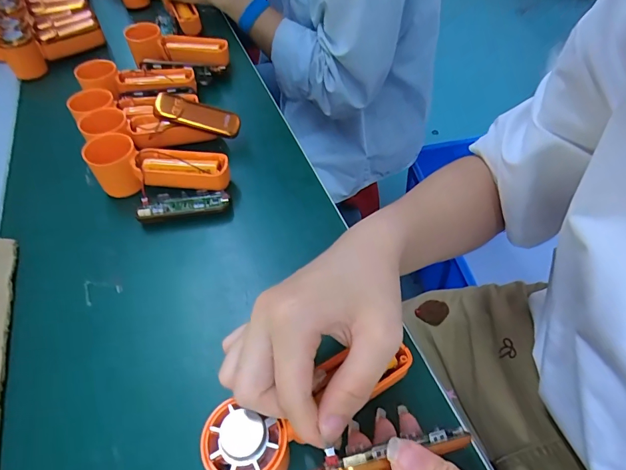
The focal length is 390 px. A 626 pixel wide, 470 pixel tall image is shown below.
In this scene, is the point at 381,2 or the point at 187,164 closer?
the point at 187,164

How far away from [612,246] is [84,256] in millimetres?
392

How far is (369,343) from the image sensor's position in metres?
0.19

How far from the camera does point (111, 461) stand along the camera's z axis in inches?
9.47

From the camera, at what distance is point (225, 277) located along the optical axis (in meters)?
0.32

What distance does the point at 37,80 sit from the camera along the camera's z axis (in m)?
0.53

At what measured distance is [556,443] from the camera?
32.2 cm

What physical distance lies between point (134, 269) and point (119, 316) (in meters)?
0.04

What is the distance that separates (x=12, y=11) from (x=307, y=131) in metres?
0.46

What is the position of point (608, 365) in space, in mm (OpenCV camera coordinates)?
(186, 82, 247)

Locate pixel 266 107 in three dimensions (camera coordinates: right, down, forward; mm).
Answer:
(-57, -155, 476)

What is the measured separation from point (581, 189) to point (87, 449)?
0.35 metres

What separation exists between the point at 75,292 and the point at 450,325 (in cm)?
37.6

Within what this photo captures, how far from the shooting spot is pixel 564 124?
0.817 feet

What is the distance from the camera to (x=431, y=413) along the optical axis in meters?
0.23

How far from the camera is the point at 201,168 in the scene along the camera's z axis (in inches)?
14.31

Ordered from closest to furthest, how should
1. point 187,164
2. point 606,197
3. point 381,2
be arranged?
point 606,197, point 187,164, point 381,2

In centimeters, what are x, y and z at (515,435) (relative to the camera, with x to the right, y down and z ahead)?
(18.3, 18.1, 35.5)

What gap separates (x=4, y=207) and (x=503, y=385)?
512 millimetres

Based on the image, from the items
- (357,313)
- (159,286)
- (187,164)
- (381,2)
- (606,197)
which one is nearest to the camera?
(357,313)

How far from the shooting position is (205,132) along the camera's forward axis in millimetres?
399

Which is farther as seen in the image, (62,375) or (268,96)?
(268,96)

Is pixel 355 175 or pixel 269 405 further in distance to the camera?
pixel 355 175
